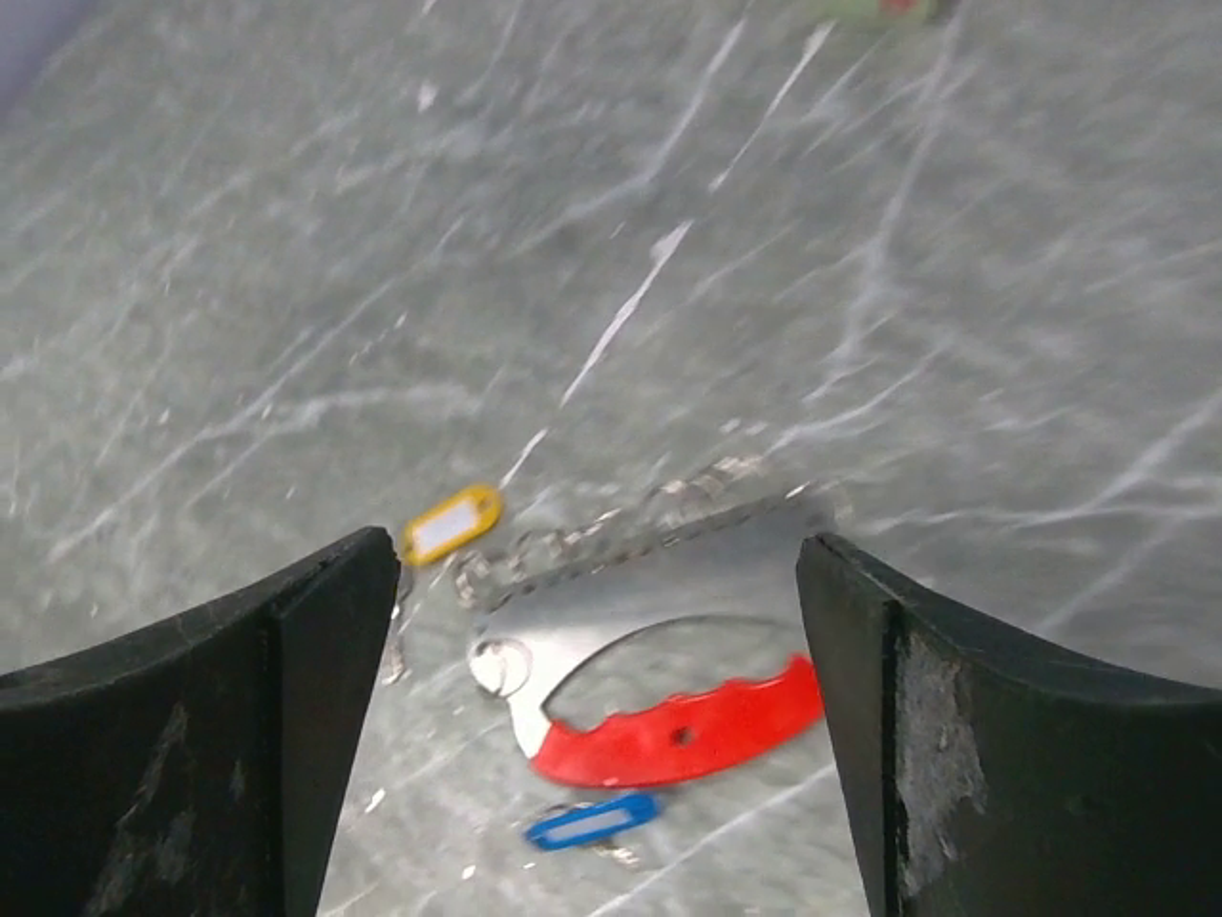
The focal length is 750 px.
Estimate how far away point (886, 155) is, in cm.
31.8
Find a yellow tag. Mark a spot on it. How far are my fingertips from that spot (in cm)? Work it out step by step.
Where the fingertips would meet: pixel (609, 538), depth ~ 14.9 cm
Yellow tag: pixel (468, 514), depth ~ 32.2 cm
Forward = object depth - fingertip depth = 32.2 - 14.9 = 17.3 cm
Right of the fingertips ~ -6.4 cm
Down from the fingertips ~ 1.0 cm
Total distance = sqrt(forward**2 + right**2 + down**2) = sqrt(17.3**2 + (-6.4)**2 + 1.0**2) = 18.5 cm
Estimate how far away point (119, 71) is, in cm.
50.1
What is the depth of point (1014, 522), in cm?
26.2
